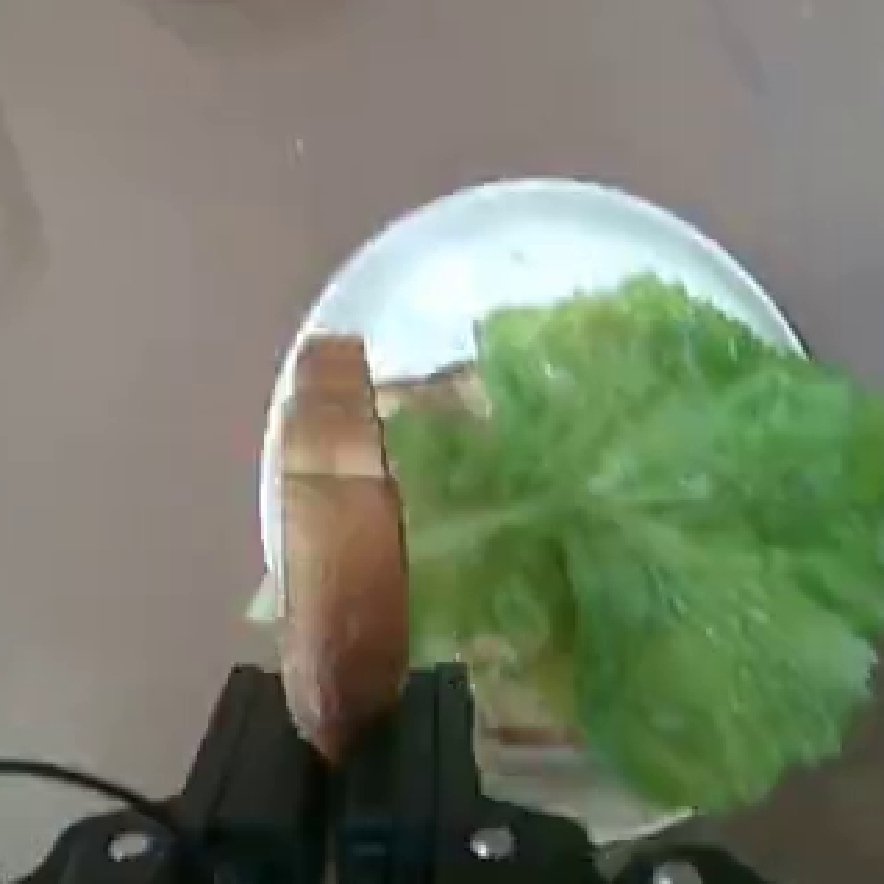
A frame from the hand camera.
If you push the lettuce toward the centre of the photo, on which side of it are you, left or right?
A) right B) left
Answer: A)
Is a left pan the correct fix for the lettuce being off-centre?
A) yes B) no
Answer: B)
